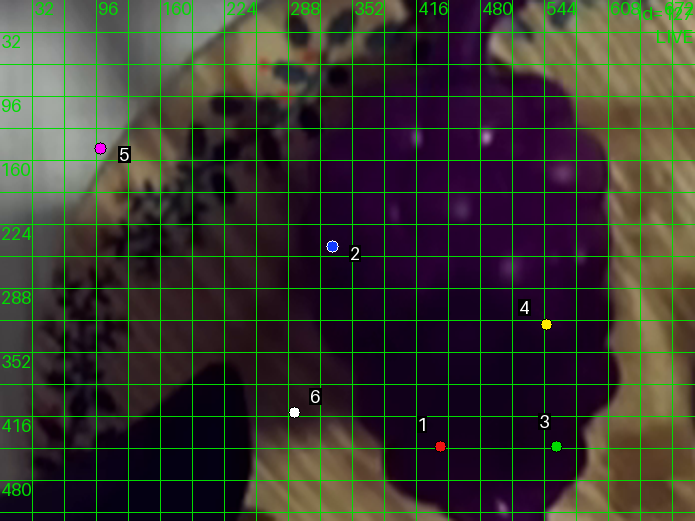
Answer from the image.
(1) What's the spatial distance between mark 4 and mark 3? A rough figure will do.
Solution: Roughly 3 cm.
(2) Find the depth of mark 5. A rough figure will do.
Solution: Roughly 19 cm.
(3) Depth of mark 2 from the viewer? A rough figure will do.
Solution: Roughly 16 cm.
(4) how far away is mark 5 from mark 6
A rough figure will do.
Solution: Roughly 8 cm.
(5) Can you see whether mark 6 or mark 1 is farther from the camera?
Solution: Mark 6.
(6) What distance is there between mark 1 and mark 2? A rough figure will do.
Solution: Roughly 5 cm.
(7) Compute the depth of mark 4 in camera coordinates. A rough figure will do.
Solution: Roughly 15 cm.
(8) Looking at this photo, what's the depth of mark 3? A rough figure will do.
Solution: Roughly 16 cm.
